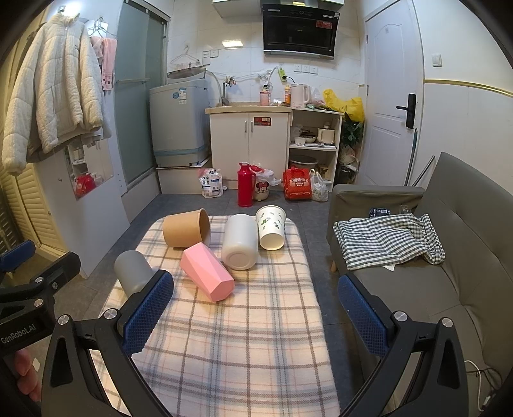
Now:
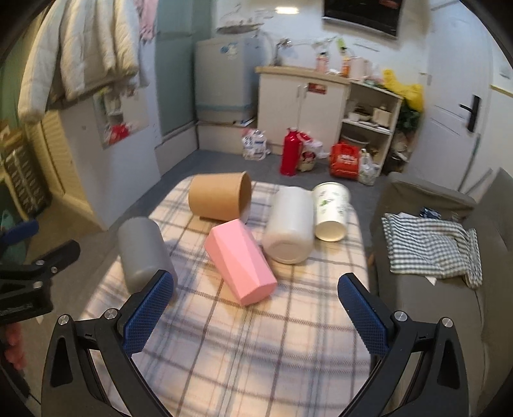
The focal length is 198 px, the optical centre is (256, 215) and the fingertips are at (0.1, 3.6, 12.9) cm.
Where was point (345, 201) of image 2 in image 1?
[280, 217]
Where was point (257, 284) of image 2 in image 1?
[219, 281]
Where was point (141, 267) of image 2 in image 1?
[137, 283]
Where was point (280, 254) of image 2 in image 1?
[234, 263]
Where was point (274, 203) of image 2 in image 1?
[227, 228]
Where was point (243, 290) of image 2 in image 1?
[211, 288]
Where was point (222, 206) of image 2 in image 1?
[188, 236]
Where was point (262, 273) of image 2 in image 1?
[222, 274]
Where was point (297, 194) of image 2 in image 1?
[241, 217]
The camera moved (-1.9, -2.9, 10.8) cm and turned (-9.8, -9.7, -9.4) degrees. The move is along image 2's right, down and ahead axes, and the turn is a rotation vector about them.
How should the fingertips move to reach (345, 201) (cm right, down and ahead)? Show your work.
Same point in image 1: (280, 217)
Lens distortion: too large to triangulate
Estimated depth ≈ 30.7 cm
Right of the camera ≈ 14.8 cm
Down from the camera ≈ -2.3 cm
From the fingertips = (right, down, depth) − fingertips = (14.8, -2.3, 30.7) − (0.1, 3.6, 12.9) = (14.7, -5.9, 17.8) cm
Is that point where the fingertips would close? no
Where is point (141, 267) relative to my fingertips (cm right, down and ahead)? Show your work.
Same point in image 1: (137, 283)
Lens distortion: too large to triangulate
Estimated depth ≈ 19.2 cm
Right of the camera ≈ -13.0 cm
Down from the camera ≈ 5.9 cm
From the fingertips = (right, down, depth) − fingertips = (-13.0, 5.9, 19.2) − (0.1, 3.6, 12.9) = (-13.1, 2.3, 6.3) cm
Is that point where the fingertips would close? no
